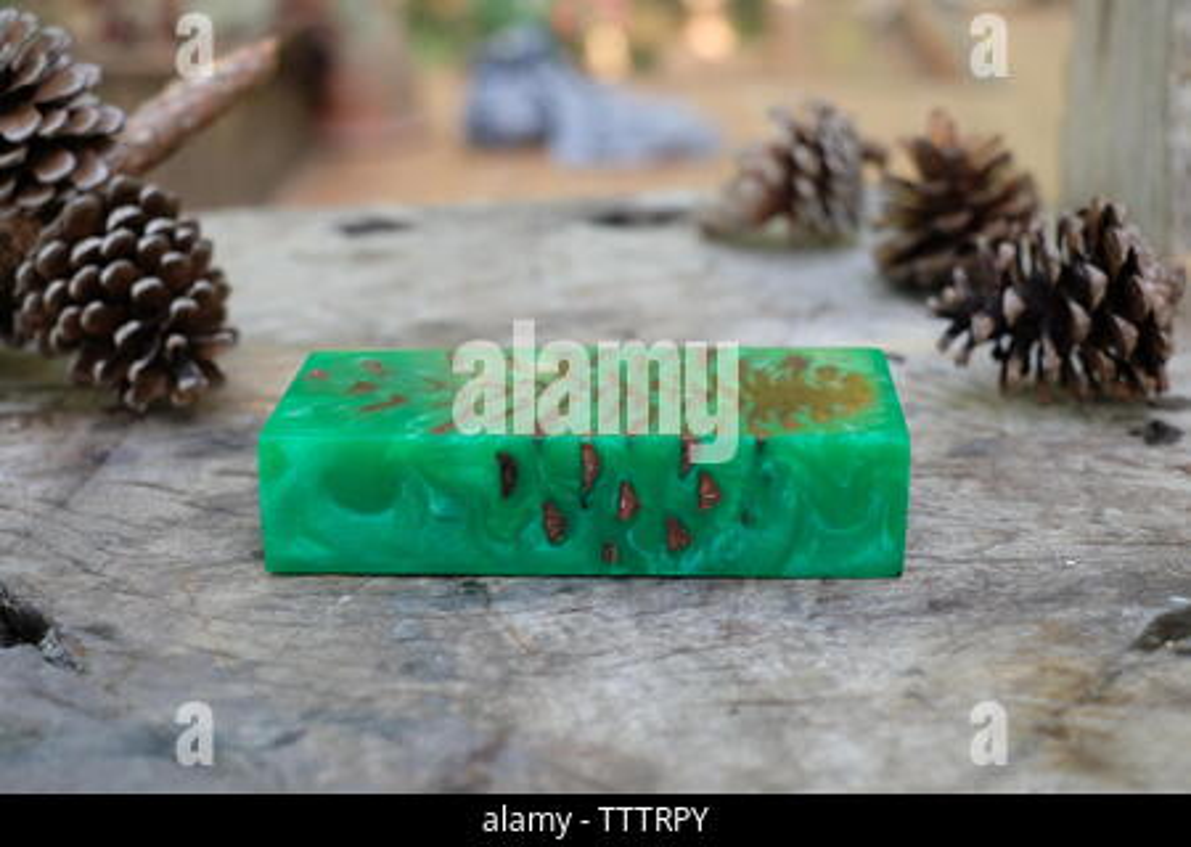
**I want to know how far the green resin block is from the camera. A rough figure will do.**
18 inches

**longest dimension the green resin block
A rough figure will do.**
5 inches

